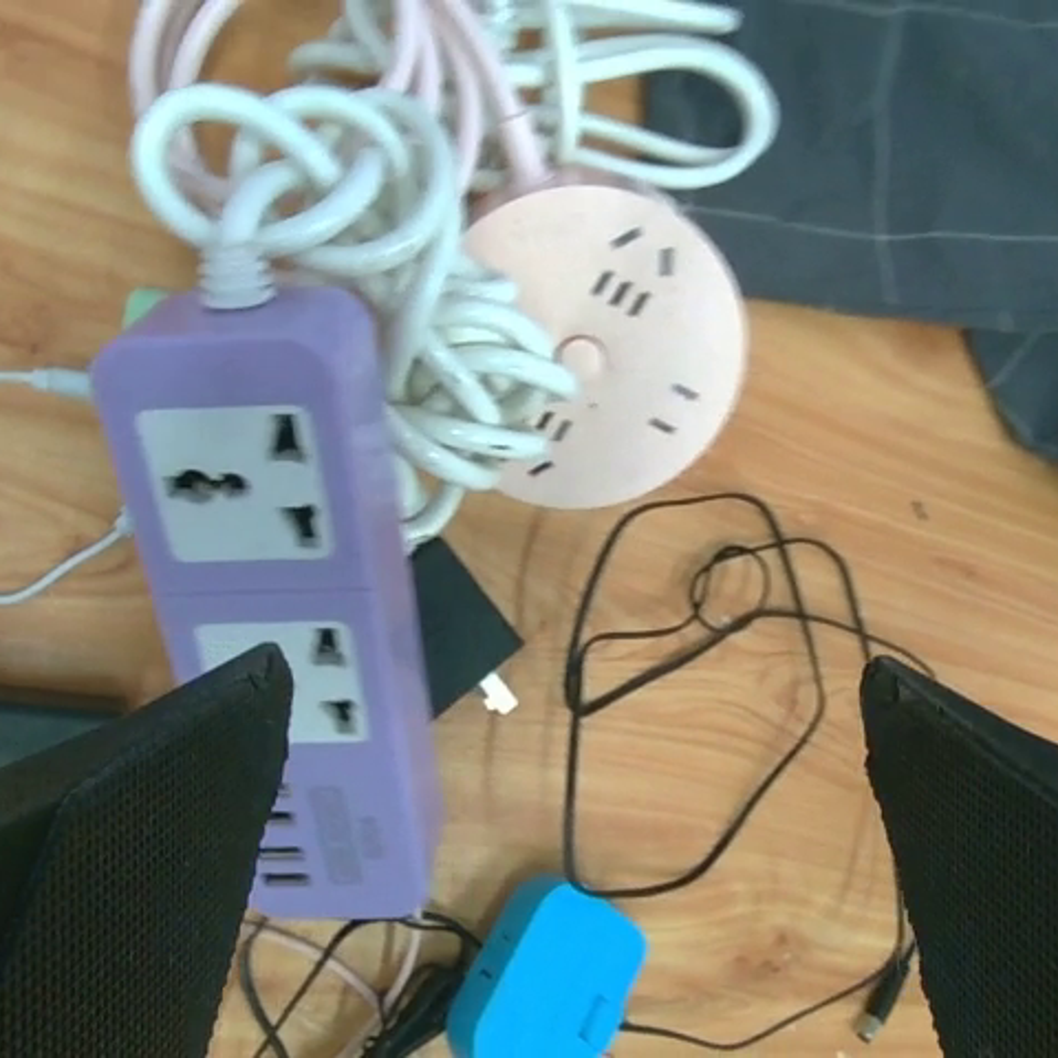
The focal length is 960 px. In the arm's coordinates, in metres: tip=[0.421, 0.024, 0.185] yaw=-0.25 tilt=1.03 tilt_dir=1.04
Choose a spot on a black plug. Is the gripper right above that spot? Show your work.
Black plug: at (468, 640)
Spot straight below the gripper: (356, 638)
Offset right in the image: about 0.027 m
Offset up in the image: about 0.000 m
Image right, in the arm's axes = (cos(yaw), sin(yaw)) = (cos(-0.25), sin(-0.25)) = (0.969, -0.247)
Image up, in the arm's axes = (-sin(yaw), cos(yaw)) = (0.247, 0.969)
Move = offset right * image right + offset up * image up = 0.027 * (0.969, -0.247) + 0.000 * (0.247, 0.969) = (0.026, -0.007) m
Goal = tip + move = (0.421, 0.024) + (0.026, -0.007) = (0.447, 0.017) m
Distance to move = sqrt(0.026^2 + (-0.007)^2) = 0.027 m
Lined up (within 0.02 m)? 0.027 >= 0.02, so no
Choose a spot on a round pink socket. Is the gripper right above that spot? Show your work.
Round pink socket: at (607, 340)
Spot straight below the gripper: (356, 638)
Offset right in the image: about 0.059 m
Offset up in the image: about 0.091 m
Image right, in the arm's axes = (cos(yaw), sin(yaw)) = (cos(-0.25), sin(-0.25)) = (0.969, -0.247)
Image up, in the arm's axes = (-sin(yaw), cos(yaw)) = (0.247, 0.969)
Move = offset right * image right + offset up * image up = 0.059 * (0.969, -0.247) + 0.091 * (0.247, 0.969) = (0.080, 0.074) m
Goal = tip + move = (0.421, 0.024) + (0.080, 0.074) = (0.501, 0.098) m
Distance to move = sqrt(0.080^2 + 0.074^2) = 0.109 m
Lined up (within 0.02 m)? 0.109 >= 0.02, so no
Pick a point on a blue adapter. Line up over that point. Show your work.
Blue adapter: at (549, 970)
Spot straight below the gripper: (356, 638)
Offset right in the image: about 0.061 m
Offset up in the image: about -0.105 m
Image right, in the arm's axes = (cos(yaw), sin(yaw)) = (cos(-0.25), sin(-0.25)) = (0.969, -0.247)
Image up, in the arm's axes = (-sin(yaw), cos(yaw)) = (0.247, 0.969)
Move = offset right * image right + offset up * image up = 0.061 * (0.969, -0.247) + (-0.105) * (0.247, 0.969) = (0.033, -0.117) m
Goal = tip + move = (0.421, 0.024) + (0.033, -0.117) = (0.454, -0.093) m
Distance to move = sqrt(0.033^2 + (-0.117)^2) = 0.122 m
Lined up before the move (within 0.02 m)? 0.122 >= 0.02, so no
